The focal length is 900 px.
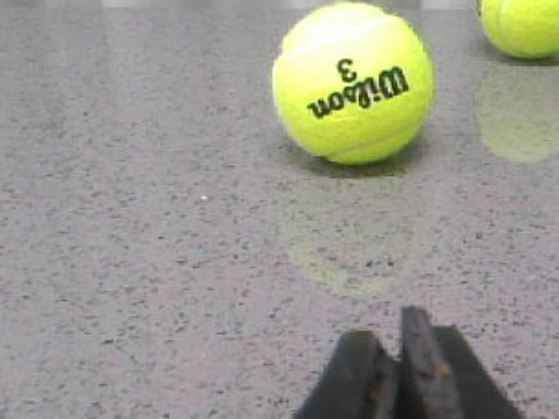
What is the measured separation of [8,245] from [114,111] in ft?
0.451

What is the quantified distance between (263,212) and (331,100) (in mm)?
51

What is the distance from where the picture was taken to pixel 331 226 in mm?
334

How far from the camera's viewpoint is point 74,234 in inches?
13.39

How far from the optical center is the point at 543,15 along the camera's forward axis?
0.470 m

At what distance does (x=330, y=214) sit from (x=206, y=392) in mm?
112

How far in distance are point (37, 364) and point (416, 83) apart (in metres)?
0.178

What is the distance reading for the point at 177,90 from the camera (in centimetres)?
48.3

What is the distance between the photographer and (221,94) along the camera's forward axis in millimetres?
474

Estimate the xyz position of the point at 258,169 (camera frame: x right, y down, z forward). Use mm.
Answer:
(-9, -17, 384)

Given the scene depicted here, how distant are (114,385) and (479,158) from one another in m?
0.194

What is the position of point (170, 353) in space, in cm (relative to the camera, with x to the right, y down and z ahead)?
(-3.1, 4.1, 26.8)

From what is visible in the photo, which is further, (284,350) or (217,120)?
(217,120)

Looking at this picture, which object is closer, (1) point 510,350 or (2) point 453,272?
(1) point 510,350

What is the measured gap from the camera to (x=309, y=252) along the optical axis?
0.317 m

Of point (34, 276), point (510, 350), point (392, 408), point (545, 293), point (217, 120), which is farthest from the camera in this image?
point (217, 120)

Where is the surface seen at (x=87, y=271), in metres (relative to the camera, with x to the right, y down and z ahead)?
(-0.063, 0.020, 0.314)

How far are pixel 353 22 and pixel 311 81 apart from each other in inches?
1.14

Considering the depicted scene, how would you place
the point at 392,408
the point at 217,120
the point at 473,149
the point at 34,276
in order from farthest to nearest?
the point at 217,120, the point at 473,149, the point at 34,276, the point at 392,408

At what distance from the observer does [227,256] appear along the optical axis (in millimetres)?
318

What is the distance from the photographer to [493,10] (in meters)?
0.485

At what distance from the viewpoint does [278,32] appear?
586 millimetres

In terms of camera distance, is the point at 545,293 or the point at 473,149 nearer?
the point at 545,293
